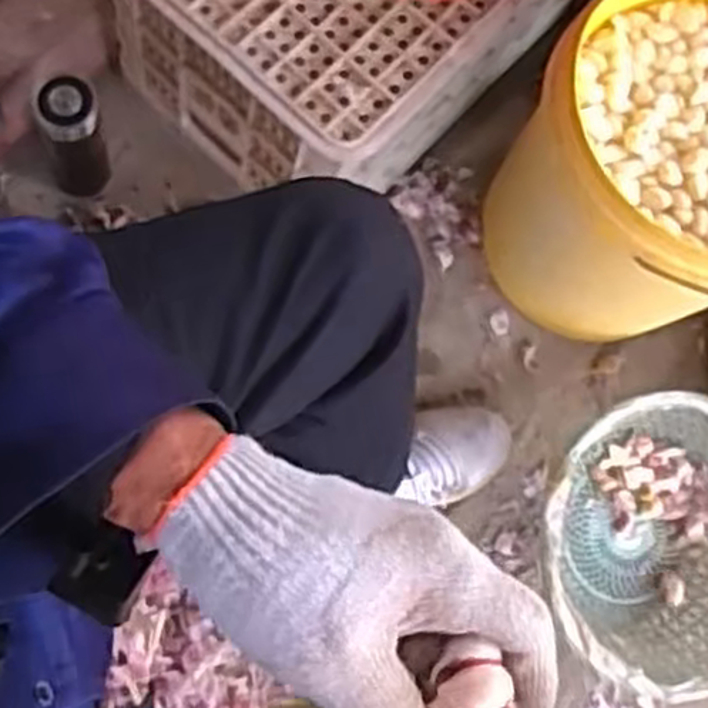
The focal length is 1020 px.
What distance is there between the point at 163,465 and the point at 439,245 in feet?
3.46

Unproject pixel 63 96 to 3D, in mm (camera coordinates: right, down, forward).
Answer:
(-330, -293, 1117)

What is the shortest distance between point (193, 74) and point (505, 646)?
0.95 metres

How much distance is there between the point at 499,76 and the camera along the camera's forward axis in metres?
1.46

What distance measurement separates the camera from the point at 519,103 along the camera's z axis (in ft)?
4.89

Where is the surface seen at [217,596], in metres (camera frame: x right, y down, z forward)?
(-0.048, 0.083, 0.354)

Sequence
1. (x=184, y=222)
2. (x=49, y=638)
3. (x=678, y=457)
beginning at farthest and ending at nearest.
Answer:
(x=678, y=457) → (x=184, y=222) → (x=49, y=638)

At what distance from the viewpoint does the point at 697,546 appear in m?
1.41

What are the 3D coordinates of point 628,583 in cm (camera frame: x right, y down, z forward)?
(35.1, 29.4, 137.1)

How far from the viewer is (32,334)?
36.5 cm

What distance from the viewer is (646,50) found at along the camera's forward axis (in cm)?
108.2

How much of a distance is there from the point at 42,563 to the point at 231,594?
0.08 metres

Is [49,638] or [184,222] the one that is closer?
[49,638]

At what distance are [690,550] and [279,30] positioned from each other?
33.96 inches

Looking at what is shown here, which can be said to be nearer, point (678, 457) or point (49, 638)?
point (49, 638)

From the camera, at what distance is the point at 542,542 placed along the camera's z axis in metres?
1.21

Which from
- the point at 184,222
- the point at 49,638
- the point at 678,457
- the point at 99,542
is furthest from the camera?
the point at 678,457

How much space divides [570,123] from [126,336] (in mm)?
715

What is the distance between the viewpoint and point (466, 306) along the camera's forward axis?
1.36 m

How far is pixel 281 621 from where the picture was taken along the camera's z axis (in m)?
0.34

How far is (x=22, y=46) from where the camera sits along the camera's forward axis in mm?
1239

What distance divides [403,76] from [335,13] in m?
0.10
